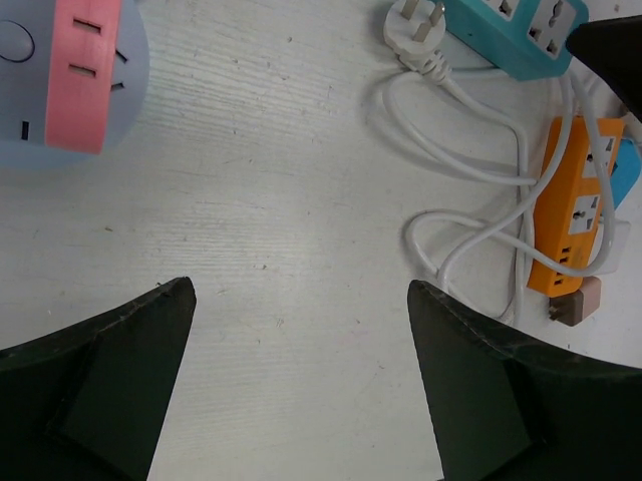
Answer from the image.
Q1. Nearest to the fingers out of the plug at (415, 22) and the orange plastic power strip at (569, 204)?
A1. plug

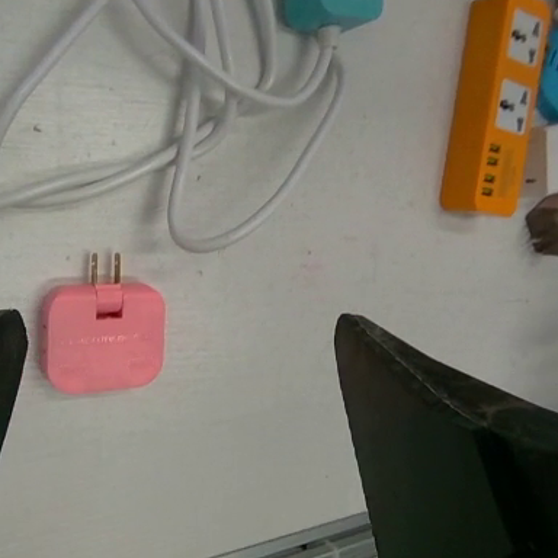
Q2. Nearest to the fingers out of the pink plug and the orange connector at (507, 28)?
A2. pink plug

